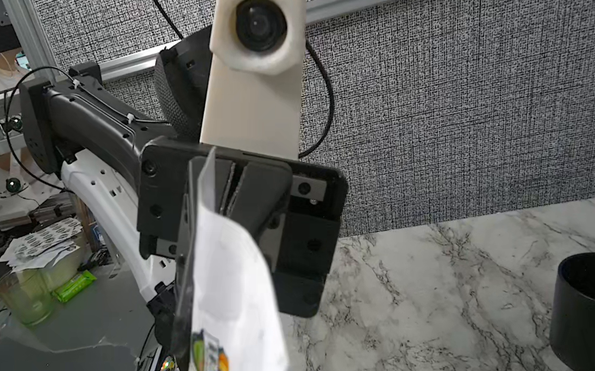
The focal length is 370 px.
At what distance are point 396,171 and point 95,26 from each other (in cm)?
64.5

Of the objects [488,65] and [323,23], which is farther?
[488,65]

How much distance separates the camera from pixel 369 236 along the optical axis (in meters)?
0.76

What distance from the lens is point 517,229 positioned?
706 millimetres

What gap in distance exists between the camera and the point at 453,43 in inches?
27.73

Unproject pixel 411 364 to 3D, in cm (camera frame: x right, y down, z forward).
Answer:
(13.7, 21.2, 49.2)

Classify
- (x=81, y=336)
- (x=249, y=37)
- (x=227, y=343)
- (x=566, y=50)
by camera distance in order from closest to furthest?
(x=227, y=343) → (x=249, y=37) → (x=81, y=336) → (x=566, y=50)

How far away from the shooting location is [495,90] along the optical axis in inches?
29.15

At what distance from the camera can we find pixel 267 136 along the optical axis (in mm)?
155

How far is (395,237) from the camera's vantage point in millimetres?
743

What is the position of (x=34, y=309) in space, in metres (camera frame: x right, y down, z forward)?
(-0.542, 0.240, 0.660)

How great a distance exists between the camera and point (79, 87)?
37.8 cm

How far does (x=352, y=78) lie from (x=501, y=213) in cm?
35.8

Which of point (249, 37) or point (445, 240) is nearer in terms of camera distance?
point (249, 37)

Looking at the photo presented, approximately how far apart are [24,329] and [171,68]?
2.369 feet

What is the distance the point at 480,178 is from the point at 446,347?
39.9 centimetres

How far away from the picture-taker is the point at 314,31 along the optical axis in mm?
681

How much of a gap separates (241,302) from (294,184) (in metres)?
0.09

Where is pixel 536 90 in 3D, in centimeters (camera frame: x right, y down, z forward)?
(41.0, -15.5, 74.4)

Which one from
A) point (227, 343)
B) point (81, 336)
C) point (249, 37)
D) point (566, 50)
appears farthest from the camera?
point (566, 50)

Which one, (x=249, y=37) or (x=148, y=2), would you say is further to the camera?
(x=148, y=2)

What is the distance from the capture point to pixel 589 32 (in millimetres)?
712

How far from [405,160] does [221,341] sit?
0.74m
